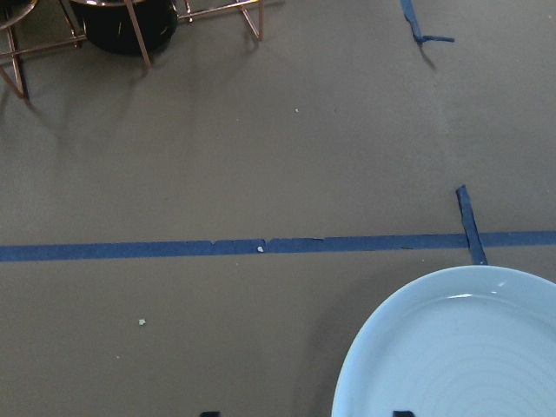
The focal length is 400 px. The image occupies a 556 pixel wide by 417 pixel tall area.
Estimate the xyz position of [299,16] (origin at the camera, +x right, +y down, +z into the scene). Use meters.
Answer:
(0.017, -0.162, 0.336)

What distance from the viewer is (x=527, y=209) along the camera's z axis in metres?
0.277

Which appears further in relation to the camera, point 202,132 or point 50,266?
point 202,132

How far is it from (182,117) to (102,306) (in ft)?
0.444

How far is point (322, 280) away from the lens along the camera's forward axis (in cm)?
24.4

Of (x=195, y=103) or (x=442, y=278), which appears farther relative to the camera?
(x=195, y=103)

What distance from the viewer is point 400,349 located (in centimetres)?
22.5

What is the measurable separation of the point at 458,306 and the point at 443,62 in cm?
20.1

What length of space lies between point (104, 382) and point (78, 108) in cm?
18.2

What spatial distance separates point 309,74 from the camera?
31.1cm

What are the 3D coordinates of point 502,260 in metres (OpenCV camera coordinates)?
(0.144, 0.032, 0.259)

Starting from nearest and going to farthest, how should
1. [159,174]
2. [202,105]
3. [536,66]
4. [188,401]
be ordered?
1. [188,401]
2. [159,174]
3. [202,105]
4. [536,66]

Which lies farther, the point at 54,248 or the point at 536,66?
the point at 536,66

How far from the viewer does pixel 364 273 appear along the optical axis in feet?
0.813

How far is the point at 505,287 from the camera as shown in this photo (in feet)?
0.781

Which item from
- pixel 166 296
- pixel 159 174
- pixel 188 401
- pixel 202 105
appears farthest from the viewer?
pixel 202 105

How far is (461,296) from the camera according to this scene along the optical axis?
0.786 feet

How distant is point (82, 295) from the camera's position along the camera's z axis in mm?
228

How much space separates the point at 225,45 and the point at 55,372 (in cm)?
24.9

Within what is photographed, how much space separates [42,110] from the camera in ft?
0.906

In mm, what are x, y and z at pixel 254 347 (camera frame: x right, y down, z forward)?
(-13, 76, 224)

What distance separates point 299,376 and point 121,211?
0.145 metres

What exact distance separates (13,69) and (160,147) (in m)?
0.125
